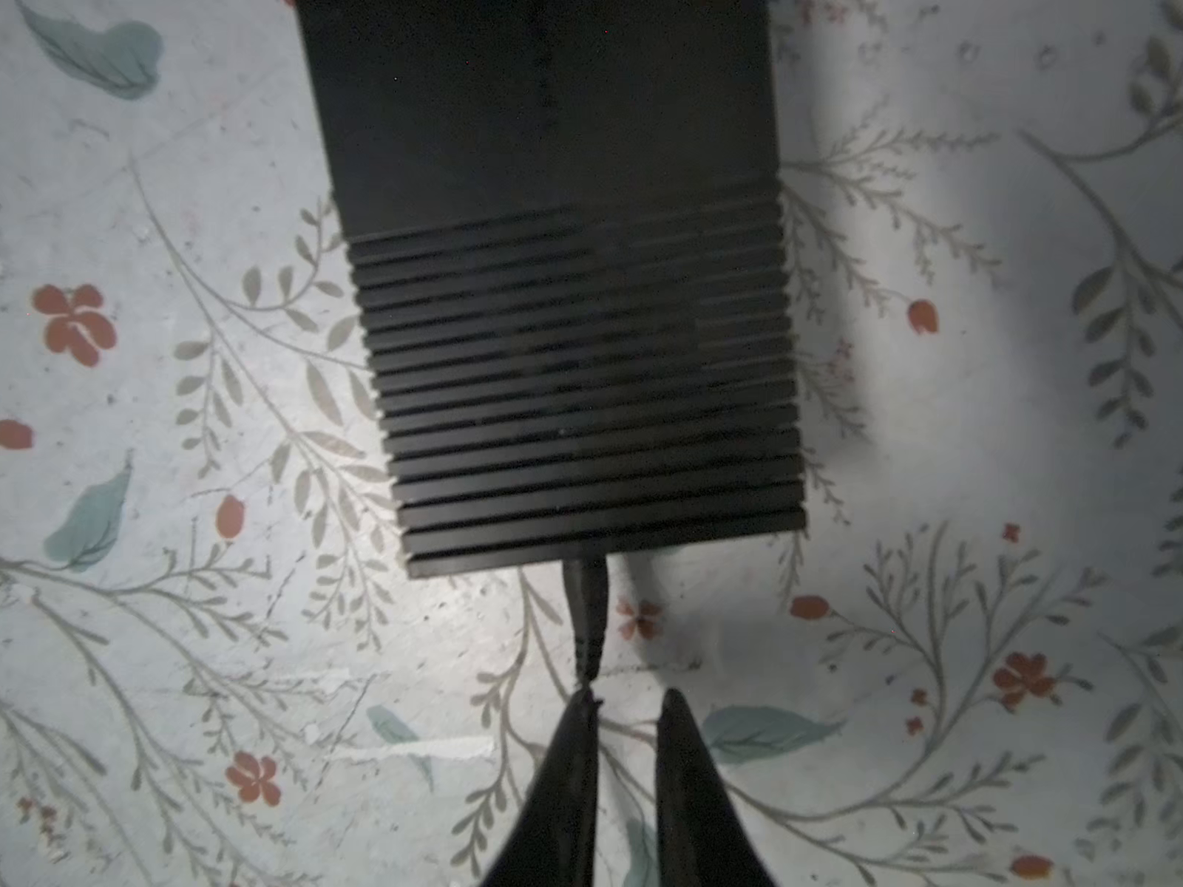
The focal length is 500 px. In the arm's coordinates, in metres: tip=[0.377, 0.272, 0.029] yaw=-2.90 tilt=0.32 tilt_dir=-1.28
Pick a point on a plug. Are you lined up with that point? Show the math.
Plug: at (588, 615)
Spot straight below the gripper: (622, 657)
Offset right in the picture ≈ -0.006 m
Offset up in the picture ≈ 0.016 m
Picture right, in the arm's axes = (cos(yaw), sin(yaw)) = (cos(-2.90), sin(-2.90)) = (-0.971, -0.239)
Picture up, in the arm's axes = (-sin(yaw), cos(yaw)) = (0.239, -0.971)
Move = offset right × picture right + offset up × picture up = -0.006 × (-0.971, -0.239) + 0.016 × (0.239, -0.971) = (0.010, -0.014) m
Goal = tip + move = (0.377, 0.272) + (0.010, -0.014) = (0.387, 0.258) m
Length of the move = √(0.010² + (-0.014)²) = 0.017 m
Lined up (within 0.02 m)? 0.017 < 0.02, so yes
